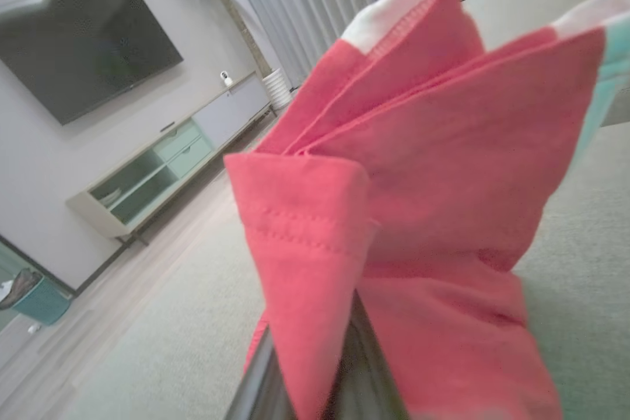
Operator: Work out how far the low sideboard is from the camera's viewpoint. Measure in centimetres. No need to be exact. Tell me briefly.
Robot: 213 cm.
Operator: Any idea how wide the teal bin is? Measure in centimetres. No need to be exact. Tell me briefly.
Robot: It's about 26 cm across.
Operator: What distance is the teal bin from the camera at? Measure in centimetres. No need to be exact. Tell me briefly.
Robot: Roughly 168 cm from the viewpoint.
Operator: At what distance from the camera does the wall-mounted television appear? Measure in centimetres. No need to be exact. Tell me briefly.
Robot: The depth is 189 cm.
